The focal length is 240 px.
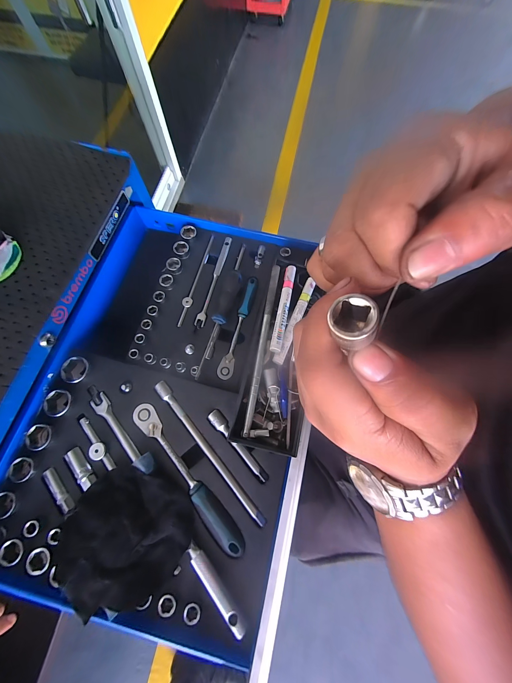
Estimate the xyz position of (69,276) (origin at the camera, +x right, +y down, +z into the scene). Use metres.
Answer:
(-0.273, -0.095, 0.354)

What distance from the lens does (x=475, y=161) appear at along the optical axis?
97 millimetres

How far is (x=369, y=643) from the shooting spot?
103.0 centimetres

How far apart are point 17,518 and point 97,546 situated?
0.120 meters

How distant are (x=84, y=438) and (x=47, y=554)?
5.36 inches

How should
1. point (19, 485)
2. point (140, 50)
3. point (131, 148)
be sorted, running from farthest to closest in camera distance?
point (131, 148) > point (140, 50) > point (19, 485)

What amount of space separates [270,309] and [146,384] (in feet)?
0.745

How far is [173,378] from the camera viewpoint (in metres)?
0.384

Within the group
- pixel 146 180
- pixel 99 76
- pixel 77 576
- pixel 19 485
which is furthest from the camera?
pixel 146 180

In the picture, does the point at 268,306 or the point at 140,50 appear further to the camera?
the point at 140,50

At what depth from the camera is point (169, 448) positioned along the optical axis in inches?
13.95

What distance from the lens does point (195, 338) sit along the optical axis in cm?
40.8

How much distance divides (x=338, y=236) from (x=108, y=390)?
39.7 cm

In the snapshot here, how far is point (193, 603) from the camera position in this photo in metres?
0.295

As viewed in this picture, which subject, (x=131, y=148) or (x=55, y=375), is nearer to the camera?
(x=55, y=375)

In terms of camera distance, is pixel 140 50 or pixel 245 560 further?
pixel 140 50

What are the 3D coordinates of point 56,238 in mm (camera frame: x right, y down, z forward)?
(-300, -156, 365)

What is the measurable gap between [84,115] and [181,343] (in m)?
2.186

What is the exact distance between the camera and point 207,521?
323 millimetres

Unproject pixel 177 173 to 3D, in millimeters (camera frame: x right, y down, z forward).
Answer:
(-499, -1061, 1534)

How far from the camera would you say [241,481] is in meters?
0.342

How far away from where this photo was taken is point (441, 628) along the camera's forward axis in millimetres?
161

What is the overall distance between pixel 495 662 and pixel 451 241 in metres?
0.252
